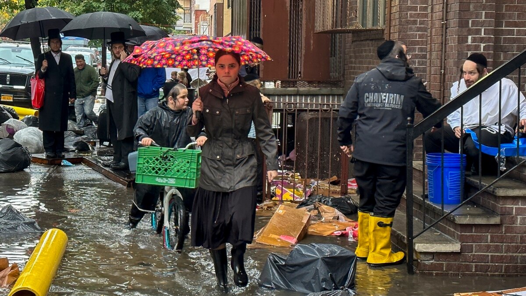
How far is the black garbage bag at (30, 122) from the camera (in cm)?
1512.5
